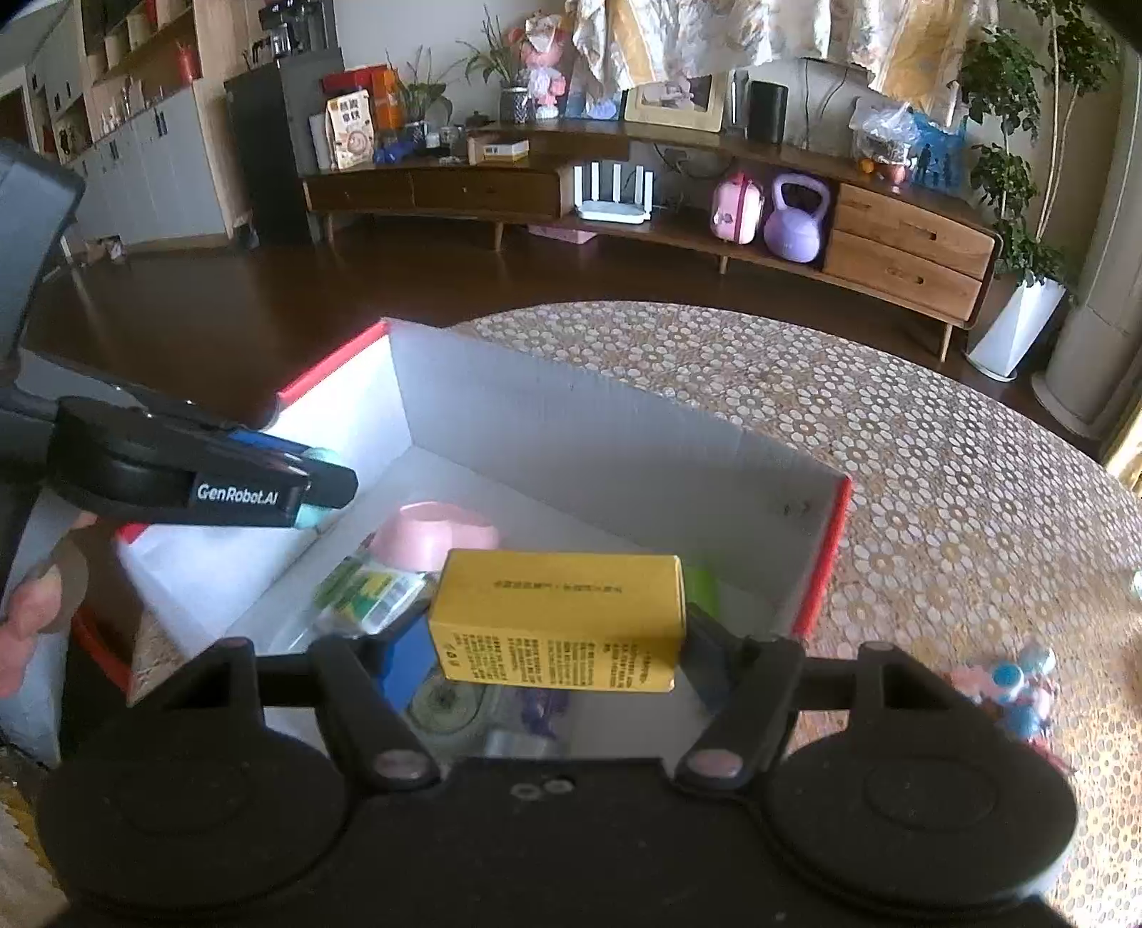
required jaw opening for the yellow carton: 3.6 centimeters.
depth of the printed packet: 24.6 centimeters.
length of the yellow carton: 6.1 centimeters.
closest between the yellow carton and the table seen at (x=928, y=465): The yellow carton.
